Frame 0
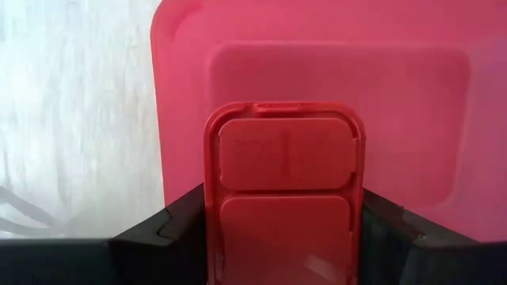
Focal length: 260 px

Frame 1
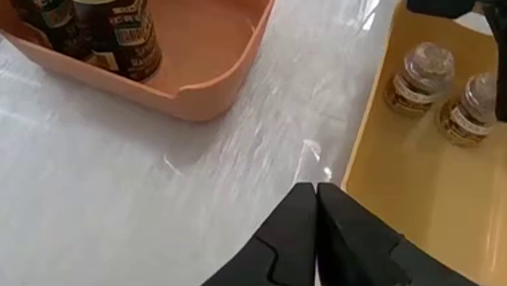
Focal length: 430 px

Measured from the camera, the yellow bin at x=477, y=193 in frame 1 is 326mm away.
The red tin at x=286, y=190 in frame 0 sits 78mm from the camera.
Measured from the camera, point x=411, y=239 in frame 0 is 59mm away.
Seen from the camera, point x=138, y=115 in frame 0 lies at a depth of 166mm.
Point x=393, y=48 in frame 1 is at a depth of 330mm.
